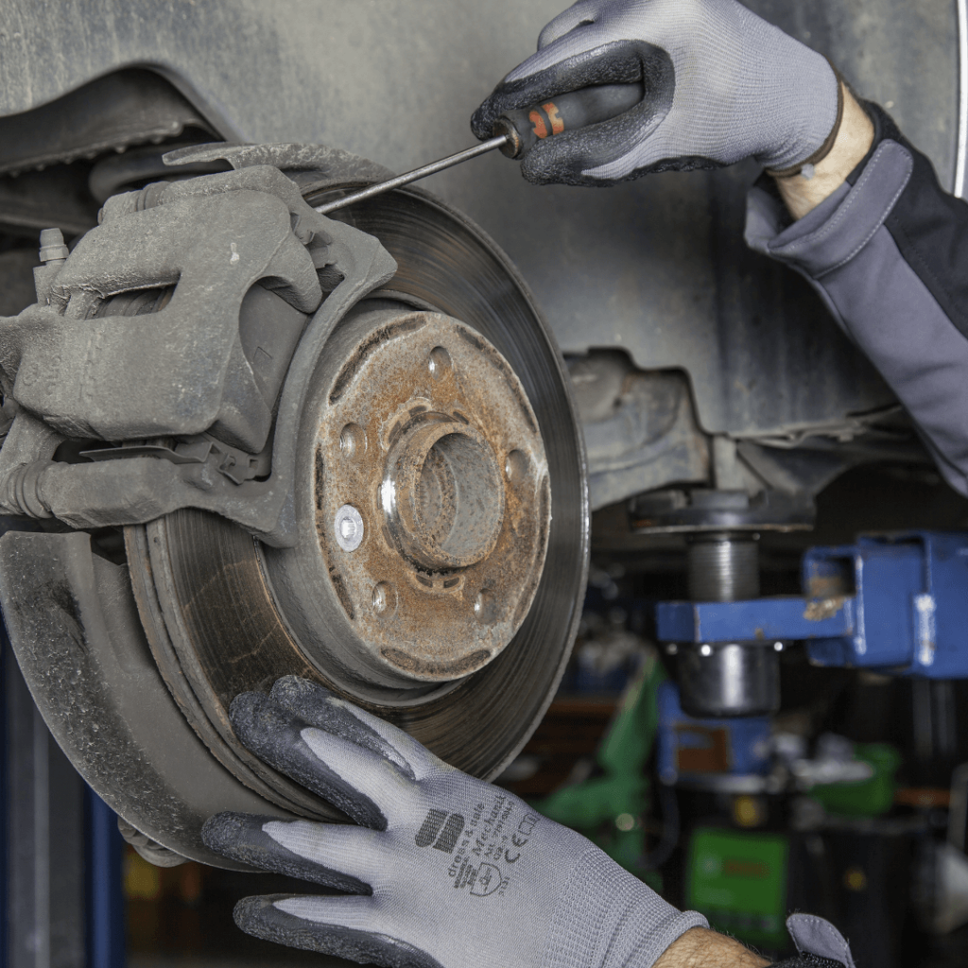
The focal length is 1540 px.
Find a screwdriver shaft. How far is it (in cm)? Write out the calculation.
Pixel: (412, 175)
Opposite edges: (318, 210), (506, 138)
Apparent size = √((506 − 318)² + (210 − 138)²) = 201 px
True size ≈ 9.9 cm
Depth = focal length × true size / apparent size = 1540 × 9.9 / 201 = 75.9 cm
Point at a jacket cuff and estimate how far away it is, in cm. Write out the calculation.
Pixel: (835, 212)
Opposite edges: (765, 254), (912, 160)
Apparent size = √((912 − 765)² + (254 − 160)²) = 174 px
True size ≈ 10.2 cm
Depth = focal length × true size / apparent size = 1540 × 10.2 / 174 = 90.3 cm
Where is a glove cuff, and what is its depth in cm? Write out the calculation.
Pixel: (827, 140)
Opposite edges: (791, 177), (845, 81)
Apparent size = √((845 − 791)² + (177 − 81)²) = 110 px
True size ≈ 6.4 cm
Depth = focal length × true size / apparent size = 1540 × 6.4 / 110 = 89.6 cm
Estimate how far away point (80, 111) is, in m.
0.847
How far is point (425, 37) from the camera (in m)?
0.908
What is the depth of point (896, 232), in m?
0.891
